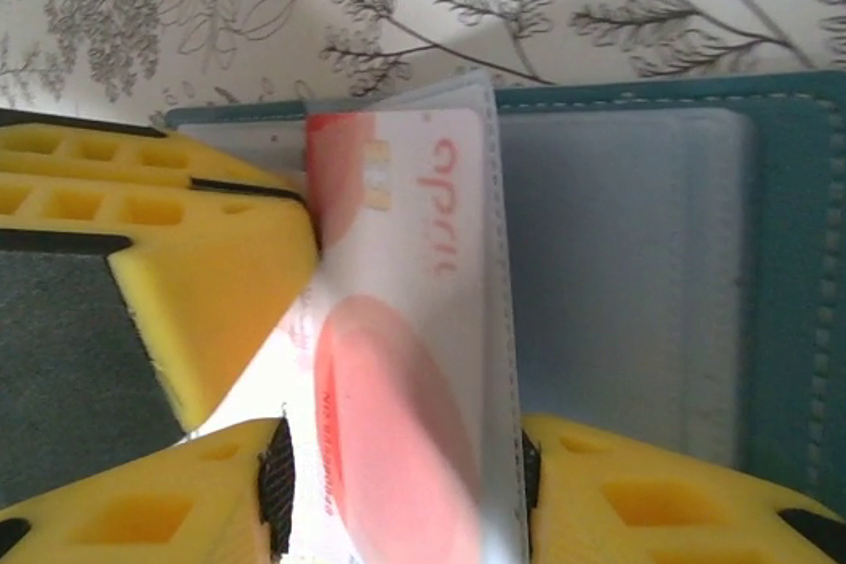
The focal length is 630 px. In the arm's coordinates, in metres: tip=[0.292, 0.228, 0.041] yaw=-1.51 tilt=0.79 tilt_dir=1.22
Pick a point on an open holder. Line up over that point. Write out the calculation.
Open holder: pixel (790, 302)
Where the gripper would land: (437, 421)
Error right in the image ≈ 0.044 m
Error up in the image ≈ 0.023 m
Image right, in the arm's axes = (cos(yaw), sin(yaw)) = (cos(-1.51), sin(-1.51)) = (0.061, -0.998)
Image up, in the arm's axes = (-sin(yaw), cos(yaw)) = (0.998, 0.061)
Move = error right · image right + error up · image up = 0.044 · (0.061, -0.998) + 0.023 · (0.998, 0.061) = (0.026, -0.043) m
Goal = tip + move = (0.292, 0.228) + (0.026, -0.043) = (0.318, 0.185) m
Distance to move = √(0.026² + (-0.043)²) = 0.050 m
Already lined up (within 0.02 m)? 0.050 ≥ 0.02, so no
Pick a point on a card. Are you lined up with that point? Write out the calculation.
Card: pixel (411, 286)
Where the gripper would land: (437, 421)
Error right in the image ≈ -0.007 m
Error up in the image ≈ 0.020 m
Image right, in the arm's axes = (cos(yaw), sin(yaw)) = (cos(-1.51), sin(-1.51)) = (0.061, -0.998)
Image up, in the arm's axes = (-sin(yaw), cos(yaw)) = (0.998, 0.061)
Move = error right · image right + error up · image up = -0.007 · (0.061, -0.998) + 0.020 · (0.998, 0.061) = (0.020, 0.008) m
Goal = tip + move = (0.292, 0.228) + (0.020, 0.008) = (0.312, 0.236) m
Distance to move = √(0.020² + 0.008²) = 0.022 m
Lined up (within 0.02 m)? 0.022 ≥ 0.02, so no
